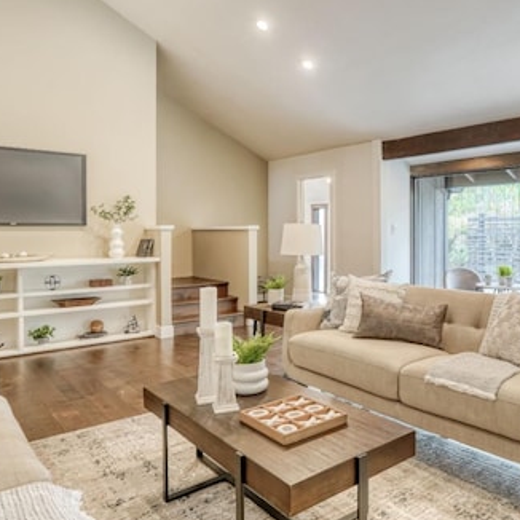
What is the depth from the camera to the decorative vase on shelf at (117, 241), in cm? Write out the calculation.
Edge pixels: (116, 223), (116, 258)
Physical size across the line of sight ~ 38.9 cm
Apparent size = 258 - 223 = 35 px
Focal length ~ 500 px
Depth = focal length * physical size / apparent size = 500 * 38.9 / 35 = 555.7 cm
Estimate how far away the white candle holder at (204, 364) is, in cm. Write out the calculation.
Edge pixels: (208, 327), (205, 404)
Physical size across the line of sight ~ 34.0 cm
Apparent size = sqrt((208 - 205)**2 + (404 - 327)**2) = 77 px
Depth = focal length * physical size / apparent size = 500 * 34.0 / 77 = 220.8 cm
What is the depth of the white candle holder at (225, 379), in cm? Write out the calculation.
Edge pixels: (221, 355), (225, 413)
Physical size across the line of sight ~ 24.3 cm
Apparent size = sqrt((225 - 221)**2 + (413 - 355)**2) = 58 px
Depth = focal length * physical size / apparent size = 500 * 24.3 / 58 = 209.5 cm
